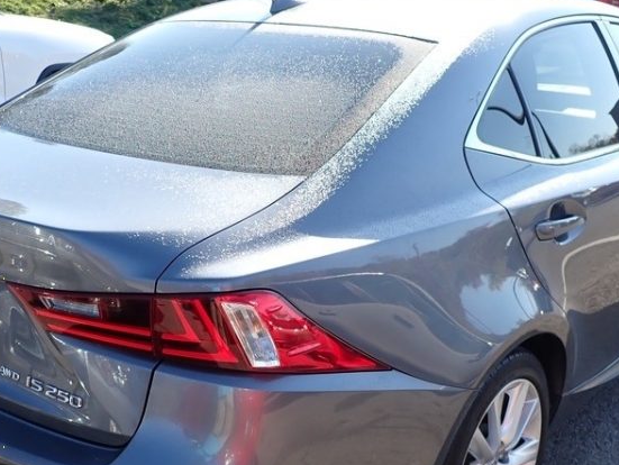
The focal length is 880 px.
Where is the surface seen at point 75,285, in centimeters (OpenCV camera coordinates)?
(-48, 11, 179)

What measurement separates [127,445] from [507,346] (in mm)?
994

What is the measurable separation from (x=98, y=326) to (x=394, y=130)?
35.0 inches

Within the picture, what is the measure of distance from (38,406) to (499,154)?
137 cm

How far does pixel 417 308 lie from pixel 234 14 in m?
1.54

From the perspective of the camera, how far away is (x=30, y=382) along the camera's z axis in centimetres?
190

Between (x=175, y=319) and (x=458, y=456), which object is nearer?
(x=175, y=319)

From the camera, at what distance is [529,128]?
2666mm

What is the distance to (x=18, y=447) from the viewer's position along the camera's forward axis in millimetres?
1855

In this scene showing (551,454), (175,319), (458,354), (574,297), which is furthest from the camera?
(551,454)

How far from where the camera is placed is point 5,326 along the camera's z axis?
6.34ft

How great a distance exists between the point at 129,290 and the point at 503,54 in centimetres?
141

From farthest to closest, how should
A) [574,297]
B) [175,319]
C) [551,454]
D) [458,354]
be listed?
[551,454] > [574,297] > [458,354] > [175,319]

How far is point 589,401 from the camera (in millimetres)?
3211

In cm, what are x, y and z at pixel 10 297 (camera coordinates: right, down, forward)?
(-65, 14, 191)

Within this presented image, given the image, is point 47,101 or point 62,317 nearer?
point 62,317

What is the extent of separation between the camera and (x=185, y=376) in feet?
5.72

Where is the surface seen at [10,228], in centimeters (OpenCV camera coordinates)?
(-63, -1, 188)

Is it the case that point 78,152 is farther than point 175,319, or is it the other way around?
point 78,152

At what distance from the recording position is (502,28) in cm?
269

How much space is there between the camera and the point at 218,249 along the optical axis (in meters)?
1.80

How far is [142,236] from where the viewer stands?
5.96ft

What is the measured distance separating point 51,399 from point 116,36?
67.8ft
